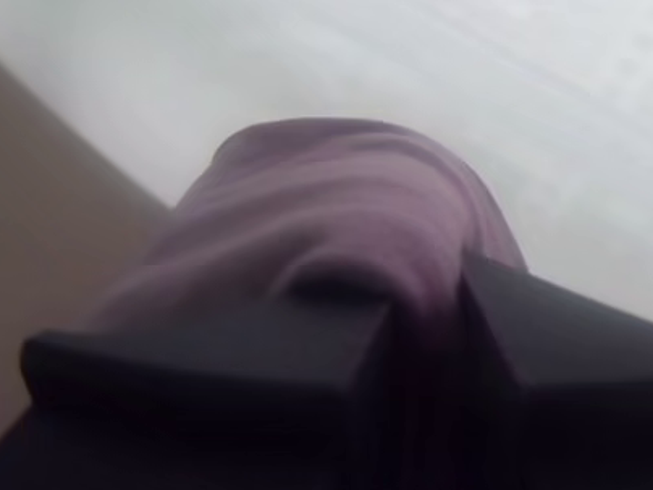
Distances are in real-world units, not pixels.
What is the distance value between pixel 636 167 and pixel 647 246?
0.088m

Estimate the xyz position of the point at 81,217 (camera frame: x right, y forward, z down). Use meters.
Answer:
(-0.218, 0.460, -0.014)

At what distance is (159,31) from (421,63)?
1.049 ft

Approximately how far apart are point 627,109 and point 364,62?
0.808ft

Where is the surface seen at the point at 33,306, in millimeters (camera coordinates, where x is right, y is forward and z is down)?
(-227, 387, 58)

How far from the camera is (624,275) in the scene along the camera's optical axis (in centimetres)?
50.1

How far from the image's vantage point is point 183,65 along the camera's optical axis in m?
0.602

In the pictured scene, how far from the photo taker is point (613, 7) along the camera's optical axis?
0.373 meters

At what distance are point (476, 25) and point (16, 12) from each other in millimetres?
701

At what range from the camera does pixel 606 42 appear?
15.41 inches

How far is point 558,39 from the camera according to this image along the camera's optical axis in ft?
1.340

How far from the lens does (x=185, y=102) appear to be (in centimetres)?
62.9

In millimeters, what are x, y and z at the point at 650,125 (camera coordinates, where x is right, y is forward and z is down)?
(277, 411, -95)

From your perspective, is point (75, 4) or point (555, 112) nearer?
point (555, 112)

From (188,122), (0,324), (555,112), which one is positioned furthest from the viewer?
(188,122)

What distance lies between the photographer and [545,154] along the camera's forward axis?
0.471 m

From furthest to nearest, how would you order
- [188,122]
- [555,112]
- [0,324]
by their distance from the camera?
[188,122] > [555,112] > [0,324]

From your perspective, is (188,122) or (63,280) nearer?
(63,280)

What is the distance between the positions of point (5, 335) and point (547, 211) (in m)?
0.482

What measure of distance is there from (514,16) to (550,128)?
10.6 centimetres

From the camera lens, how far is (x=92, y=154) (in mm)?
514

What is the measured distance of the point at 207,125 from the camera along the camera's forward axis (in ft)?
2.065

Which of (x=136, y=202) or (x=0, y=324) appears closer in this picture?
(x=0, y=324)
